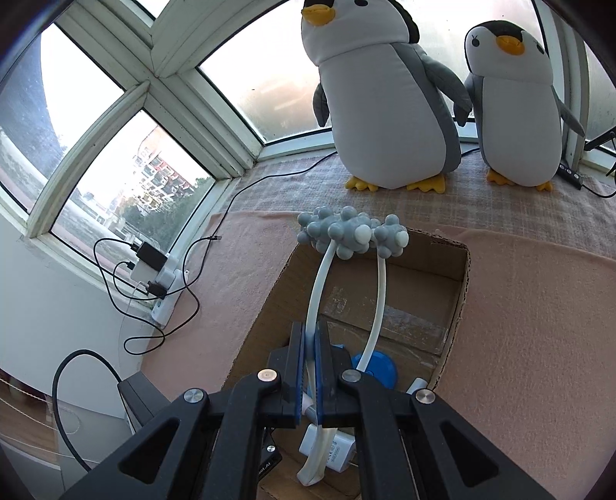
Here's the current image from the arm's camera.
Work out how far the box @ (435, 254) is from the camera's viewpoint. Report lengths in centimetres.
It's 19.2 cm away.
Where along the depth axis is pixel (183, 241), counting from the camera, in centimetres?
The camera is 51.4 cm from pixel (183, 241).
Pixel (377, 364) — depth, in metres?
0.195 m or so.
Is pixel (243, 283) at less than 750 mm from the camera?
yes
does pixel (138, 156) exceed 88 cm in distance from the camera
no
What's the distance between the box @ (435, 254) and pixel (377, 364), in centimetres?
About 11.2 cm apart.
